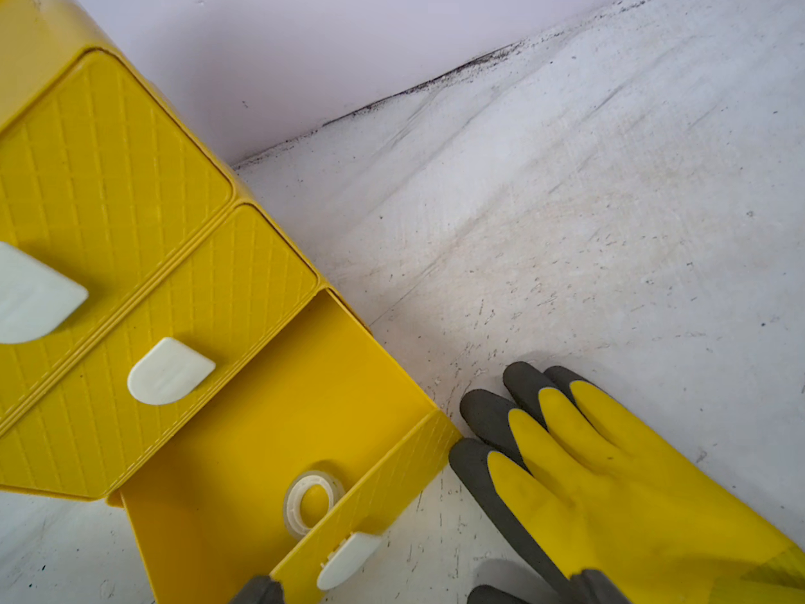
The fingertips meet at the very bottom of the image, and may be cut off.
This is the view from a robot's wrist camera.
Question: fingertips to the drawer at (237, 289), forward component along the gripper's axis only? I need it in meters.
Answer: 0.162

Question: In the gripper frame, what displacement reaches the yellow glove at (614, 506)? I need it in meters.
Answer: right by 0.094, down by 0.072, forward by 0.096

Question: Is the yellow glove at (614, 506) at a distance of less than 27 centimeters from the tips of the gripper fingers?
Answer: Yes.

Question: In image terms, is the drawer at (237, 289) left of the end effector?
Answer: Yes.

